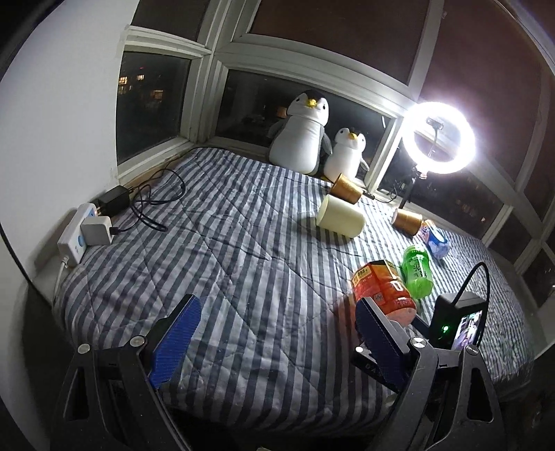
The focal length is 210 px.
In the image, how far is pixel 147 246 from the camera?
0.994 feet

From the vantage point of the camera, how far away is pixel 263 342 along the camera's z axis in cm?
24.5

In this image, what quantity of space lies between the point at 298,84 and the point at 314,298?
2.361ft

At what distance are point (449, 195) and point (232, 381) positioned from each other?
44.06 inches

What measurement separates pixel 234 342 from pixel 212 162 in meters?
0.521

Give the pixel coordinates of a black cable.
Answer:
(488, 289)

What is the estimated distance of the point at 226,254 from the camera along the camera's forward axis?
34.1 centimetres

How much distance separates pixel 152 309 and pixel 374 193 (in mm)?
842

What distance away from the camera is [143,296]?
23.9 cm

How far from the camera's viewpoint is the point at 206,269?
0.307 m

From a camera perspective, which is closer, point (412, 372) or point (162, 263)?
point (412, 372)

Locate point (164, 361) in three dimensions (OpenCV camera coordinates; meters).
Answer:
(-0.046, 0.051, 0.067)

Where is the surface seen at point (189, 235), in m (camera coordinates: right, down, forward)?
(-0.154, -0.002, 0.349)

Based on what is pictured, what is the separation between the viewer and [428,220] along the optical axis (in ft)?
1.921

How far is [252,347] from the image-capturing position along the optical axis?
0.237m

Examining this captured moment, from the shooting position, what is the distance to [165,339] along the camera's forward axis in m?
0.072

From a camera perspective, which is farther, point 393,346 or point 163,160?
point 163,160

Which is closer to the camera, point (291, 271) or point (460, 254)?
point (291, 271)
